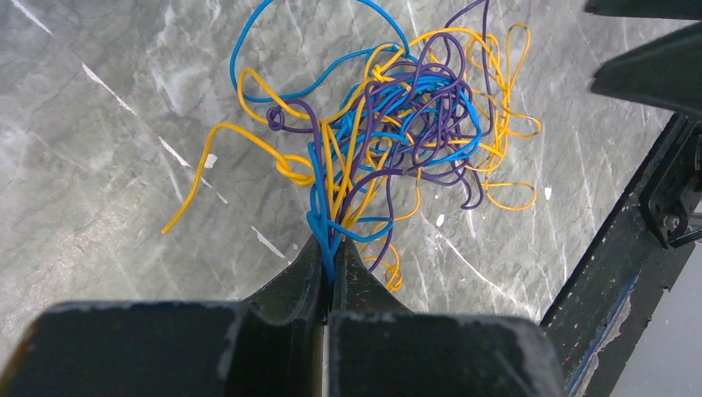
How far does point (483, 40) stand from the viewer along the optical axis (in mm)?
237

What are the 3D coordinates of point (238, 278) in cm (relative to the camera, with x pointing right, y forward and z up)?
(-5.5, 17.8, -3.9)

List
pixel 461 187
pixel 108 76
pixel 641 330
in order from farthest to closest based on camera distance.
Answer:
pixel 641 330, pixel 461 187, pixel 108 76

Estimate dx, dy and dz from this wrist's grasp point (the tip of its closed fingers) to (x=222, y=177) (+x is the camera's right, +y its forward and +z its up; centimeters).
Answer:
(-5.5, 2.2, 2.9)

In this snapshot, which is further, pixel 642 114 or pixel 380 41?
pixel 642 114

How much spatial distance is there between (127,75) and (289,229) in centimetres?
10.0

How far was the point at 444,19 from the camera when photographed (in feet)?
0.730

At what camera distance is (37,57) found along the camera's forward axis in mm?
139

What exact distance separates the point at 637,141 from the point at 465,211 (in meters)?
0.216

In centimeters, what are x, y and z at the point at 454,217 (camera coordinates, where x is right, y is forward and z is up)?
(6.8, 23.5, -1.1)

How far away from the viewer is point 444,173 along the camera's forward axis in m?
0.227

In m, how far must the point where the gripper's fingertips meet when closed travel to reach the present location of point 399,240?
0.078

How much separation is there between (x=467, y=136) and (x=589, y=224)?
0.526 ft

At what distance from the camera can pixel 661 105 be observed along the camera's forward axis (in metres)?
0.134

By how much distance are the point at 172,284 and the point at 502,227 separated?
0.213 meters

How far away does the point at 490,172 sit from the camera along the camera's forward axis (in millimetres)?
247

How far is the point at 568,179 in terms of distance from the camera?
28.5cm

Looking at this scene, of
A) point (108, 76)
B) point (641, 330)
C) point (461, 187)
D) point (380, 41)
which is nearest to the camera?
point (108, 76)

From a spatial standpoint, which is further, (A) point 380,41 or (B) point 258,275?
(A) point 380,41

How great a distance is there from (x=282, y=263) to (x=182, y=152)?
0.239 ft

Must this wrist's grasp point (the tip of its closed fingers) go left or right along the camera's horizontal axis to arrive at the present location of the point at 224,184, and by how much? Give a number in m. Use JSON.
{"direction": "left", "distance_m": 0.054}

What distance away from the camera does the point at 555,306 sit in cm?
29.0

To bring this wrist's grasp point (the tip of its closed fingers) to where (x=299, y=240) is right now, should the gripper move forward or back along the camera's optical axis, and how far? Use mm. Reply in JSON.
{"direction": "forward", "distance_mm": 41}

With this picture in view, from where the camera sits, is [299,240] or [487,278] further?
[487,278]

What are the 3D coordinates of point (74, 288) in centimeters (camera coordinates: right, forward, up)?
(-11.5, 14.8, -3.7)

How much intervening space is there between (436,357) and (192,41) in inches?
6.92

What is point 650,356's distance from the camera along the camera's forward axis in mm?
350
